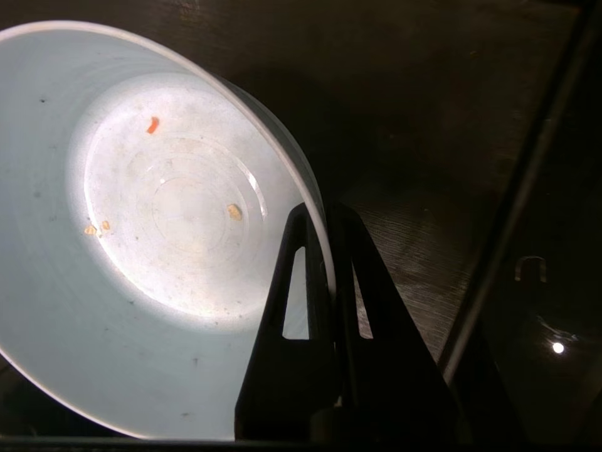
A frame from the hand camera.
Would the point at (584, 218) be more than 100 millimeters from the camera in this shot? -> yes
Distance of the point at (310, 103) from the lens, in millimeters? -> approx. 203 millimeters
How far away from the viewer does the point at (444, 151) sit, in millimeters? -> approx. 193 millimeters
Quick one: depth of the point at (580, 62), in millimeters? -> approx. 177 millimeters
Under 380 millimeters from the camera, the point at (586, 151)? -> yes
